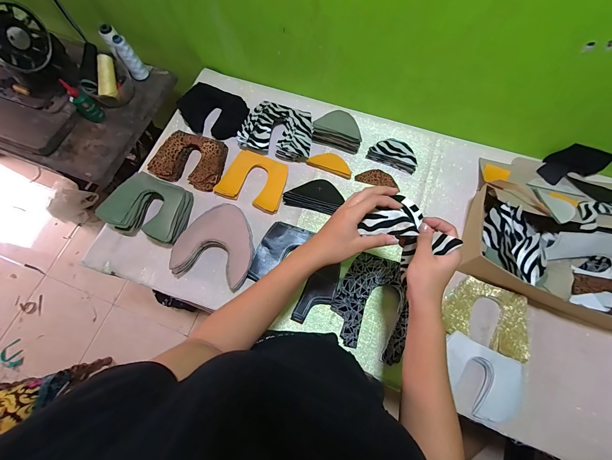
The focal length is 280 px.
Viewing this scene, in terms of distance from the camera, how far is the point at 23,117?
787 mm

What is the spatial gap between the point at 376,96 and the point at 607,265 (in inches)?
23.84

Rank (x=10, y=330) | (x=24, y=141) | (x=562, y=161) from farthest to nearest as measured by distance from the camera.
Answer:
(x=10, y=330) → (x=24, y=141) → (x=562, y=161)

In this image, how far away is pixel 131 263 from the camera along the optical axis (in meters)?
0.634

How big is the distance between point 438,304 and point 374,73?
54.1 centimetres

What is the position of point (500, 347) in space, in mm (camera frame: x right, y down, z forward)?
(382, 231, 543)

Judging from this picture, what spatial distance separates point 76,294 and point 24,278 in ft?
1.008

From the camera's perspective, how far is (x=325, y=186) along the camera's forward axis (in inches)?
25.30

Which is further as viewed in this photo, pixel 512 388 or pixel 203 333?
pixel 512 388

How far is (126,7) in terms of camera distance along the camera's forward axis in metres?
0.731

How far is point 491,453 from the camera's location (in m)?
1.152

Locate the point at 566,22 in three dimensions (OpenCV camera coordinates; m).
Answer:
(0.416, -0.330, 0.441)

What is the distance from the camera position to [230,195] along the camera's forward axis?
2.149ft

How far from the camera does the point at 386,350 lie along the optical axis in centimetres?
54.7

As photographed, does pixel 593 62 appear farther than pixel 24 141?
No

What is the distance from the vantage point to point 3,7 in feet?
2.005

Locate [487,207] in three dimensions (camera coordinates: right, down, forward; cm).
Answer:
(37.0, -4.5, 56.3)

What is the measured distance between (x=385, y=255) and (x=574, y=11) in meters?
0.498

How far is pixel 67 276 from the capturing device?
1.413 metres

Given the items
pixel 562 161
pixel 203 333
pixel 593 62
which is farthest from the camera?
pixel 562 161

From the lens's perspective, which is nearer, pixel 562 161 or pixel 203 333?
pixel 203 333

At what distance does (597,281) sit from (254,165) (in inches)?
29.84

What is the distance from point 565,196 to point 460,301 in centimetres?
31.3
